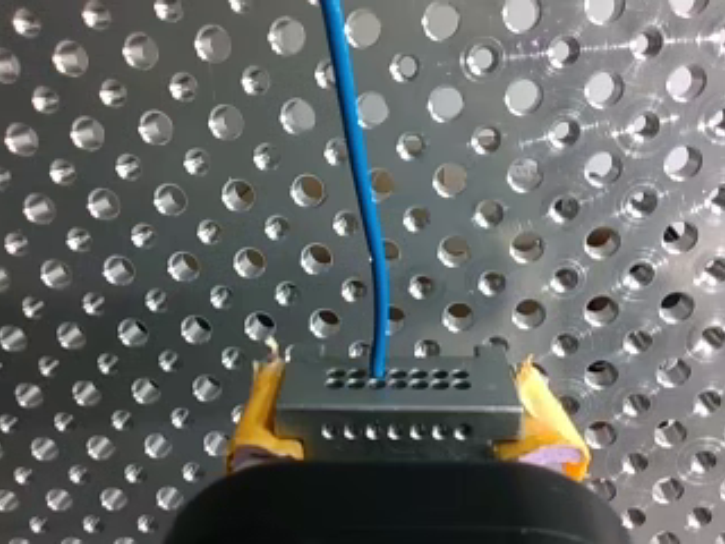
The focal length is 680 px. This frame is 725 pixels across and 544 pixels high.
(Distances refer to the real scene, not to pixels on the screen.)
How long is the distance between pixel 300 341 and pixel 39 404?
9.1 cm

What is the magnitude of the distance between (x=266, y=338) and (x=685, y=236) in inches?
4.88

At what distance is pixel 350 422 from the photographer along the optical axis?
10.9cm

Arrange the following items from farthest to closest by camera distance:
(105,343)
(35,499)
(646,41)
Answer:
(35,499) → (105,343) → (646,41)

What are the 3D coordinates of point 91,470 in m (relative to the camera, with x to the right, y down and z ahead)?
(-0.091, 0.067, 0.232)

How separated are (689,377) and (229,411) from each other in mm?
140

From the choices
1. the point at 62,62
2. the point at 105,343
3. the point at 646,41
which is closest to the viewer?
the point at 646,41

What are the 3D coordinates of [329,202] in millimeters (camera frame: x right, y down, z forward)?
(-9, -19, 193)

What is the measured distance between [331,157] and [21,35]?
0.293 ft

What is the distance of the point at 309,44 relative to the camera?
18.1 centimetres

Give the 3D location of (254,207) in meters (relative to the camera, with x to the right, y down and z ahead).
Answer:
(-0.031, -0.018, 0.196)

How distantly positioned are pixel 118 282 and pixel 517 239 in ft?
0.392

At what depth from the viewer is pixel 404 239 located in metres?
0.193

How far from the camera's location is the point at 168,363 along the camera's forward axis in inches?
8.58

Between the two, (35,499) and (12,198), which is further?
(35,499)

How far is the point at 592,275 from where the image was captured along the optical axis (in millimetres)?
189

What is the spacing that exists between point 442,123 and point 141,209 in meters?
0.090

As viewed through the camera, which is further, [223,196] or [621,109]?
[223,196]

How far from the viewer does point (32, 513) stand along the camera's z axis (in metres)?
0.241

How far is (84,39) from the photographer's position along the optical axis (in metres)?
0.188

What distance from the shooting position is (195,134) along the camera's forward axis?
192mm

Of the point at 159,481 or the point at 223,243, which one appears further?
the point at 159,481

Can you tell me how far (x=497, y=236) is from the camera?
18.9cm
